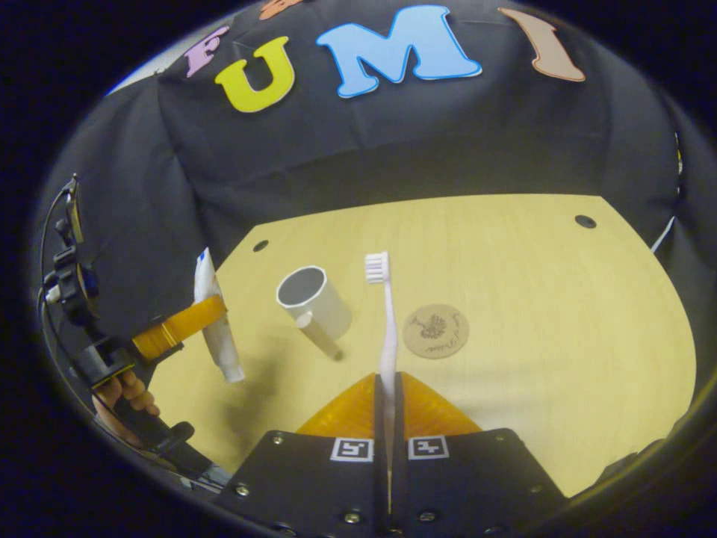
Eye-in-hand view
distance the yellow wooden desktop at [544, 299] and the round coaster at [437, 330]
Measure in cm.
About 17.6 cm.

Using depth, how far is the toothpaste tube at [222, 347] from the pale toothbrush at [390, 345]? Measure in cm.
About 19.1 cm.

From this vantage point, how far off is the yellow wooden desktop at [544, 299]? Measure in cm.
About 27.8 cm.

